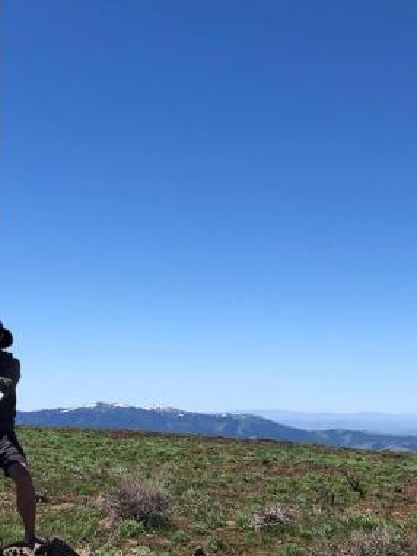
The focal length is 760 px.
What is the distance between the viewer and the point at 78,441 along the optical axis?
35526 millimetres

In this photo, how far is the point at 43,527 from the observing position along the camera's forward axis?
14.0 m

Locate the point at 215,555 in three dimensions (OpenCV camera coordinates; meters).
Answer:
(0.11, 4.72, 13.35)

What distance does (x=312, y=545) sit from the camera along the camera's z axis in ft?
47.0

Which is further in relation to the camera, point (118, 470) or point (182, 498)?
point (118, 470)

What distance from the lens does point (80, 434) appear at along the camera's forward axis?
132ft

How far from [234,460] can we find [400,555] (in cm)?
1688

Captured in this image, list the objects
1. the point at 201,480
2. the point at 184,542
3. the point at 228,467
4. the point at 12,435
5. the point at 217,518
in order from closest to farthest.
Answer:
the point at 12,435, the point at 184,542, the point at 217,518, the point at 201,480, the point at 228,467

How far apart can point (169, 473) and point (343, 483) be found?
5.40 m

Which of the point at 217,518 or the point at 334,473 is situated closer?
the point at 217,518

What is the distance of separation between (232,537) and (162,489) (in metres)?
2.48

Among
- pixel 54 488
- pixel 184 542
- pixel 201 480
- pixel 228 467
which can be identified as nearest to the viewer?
pixel 184 542

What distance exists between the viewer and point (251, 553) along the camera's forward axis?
13.7 metres

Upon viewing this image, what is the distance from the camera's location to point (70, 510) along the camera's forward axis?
16055mm

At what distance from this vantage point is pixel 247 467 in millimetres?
27874

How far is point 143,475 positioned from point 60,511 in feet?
20.9

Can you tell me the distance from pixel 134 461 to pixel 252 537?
13.1 metres

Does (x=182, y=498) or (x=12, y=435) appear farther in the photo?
(x=182, y=498)

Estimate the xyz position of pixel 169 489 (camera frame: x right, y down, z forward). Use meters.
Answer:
(-1.02, 5.57, 20.47)

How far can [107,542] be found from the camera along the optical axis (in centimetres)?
1311

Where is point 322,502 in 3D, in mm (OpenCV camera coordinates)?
(2894, 5689, 19739)

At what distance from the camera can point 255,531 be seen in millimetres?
15431

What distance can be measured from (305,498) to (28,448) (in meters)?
14.0
